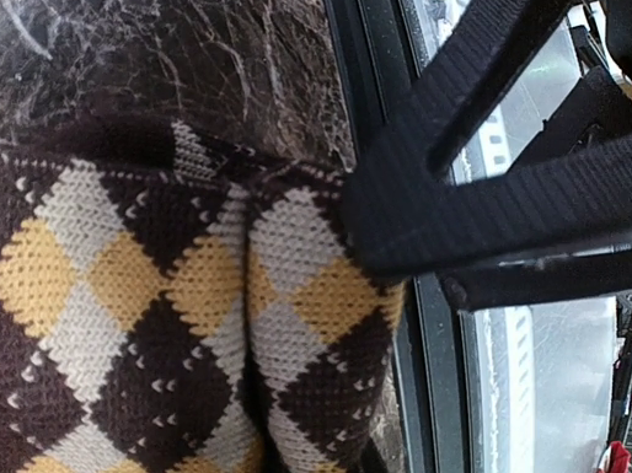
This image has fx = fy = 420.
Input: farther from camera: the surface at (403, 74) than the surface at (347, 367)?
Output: yes
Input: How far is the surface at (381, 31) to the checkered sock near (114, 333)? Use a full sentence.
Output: The 3D distance between the surface at (381, 31) and the checkered sock near (114, 333) comes to 5.4 inches.
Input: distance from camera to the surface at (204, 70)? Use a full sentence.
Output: The camera depth at the surface at (204, 70) is 3.7 inches.
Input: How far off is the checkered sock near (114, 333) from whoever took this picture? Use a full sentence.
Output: The image puts the checkered sock near (114, 333) at a depth of 2.2 inches.
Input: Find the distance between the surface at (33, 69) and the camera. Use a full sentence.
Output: The camera depth at the surface at (33, 69) is 2.6 inches.
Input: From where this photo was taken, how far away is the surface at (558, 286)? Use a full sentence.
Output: The distance from the camera to the surface at (558, 286) is 3.2 inches.
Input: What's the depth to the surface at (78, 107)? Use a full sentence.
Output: The z-distance from the camera to the surface at (78, 107) is 2.9 inches.
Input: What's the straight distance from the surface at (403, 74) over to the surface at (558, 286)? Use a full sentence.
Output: The Euclidean distance from the surface at (403, 74) to the surface at (558, 286) measures 4.1 inches.
